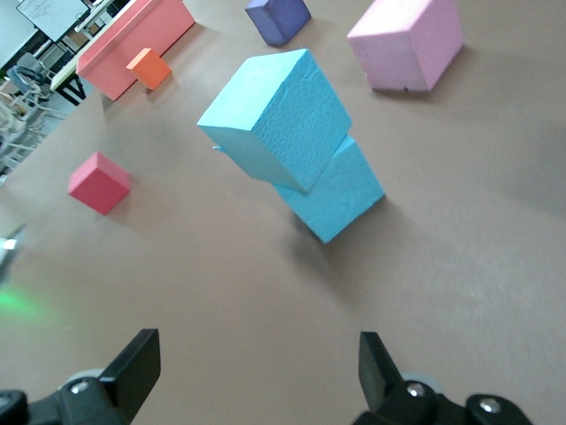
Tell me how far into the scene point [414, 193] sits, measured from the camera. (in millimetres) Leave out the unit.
252

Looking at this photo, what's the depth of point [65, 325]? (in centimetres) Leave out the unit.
42.5

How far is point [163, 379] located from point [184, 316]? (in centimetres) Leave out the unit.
5.4

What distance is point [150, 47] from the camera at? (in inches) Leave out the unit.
34.6

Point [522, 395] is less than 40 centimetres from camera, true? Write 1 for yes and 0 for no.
1

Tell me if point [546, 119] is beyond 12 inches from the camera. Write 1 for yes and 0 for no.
0

